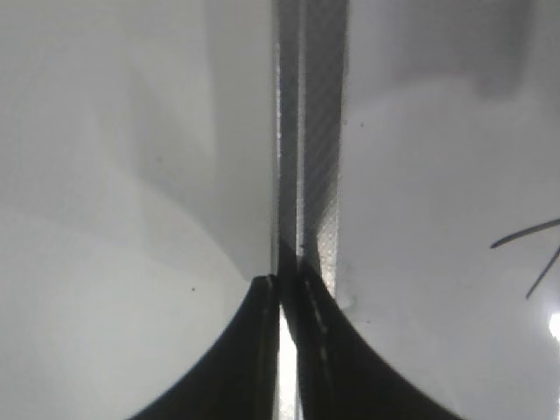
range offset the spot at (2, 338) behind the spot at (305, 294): 3.9 centimetres
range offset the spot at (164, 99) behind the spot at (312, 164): 2.2 centimetres
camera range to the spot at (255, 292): 10.5 centimetres
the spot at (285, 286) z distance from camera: 10.7 centimetres
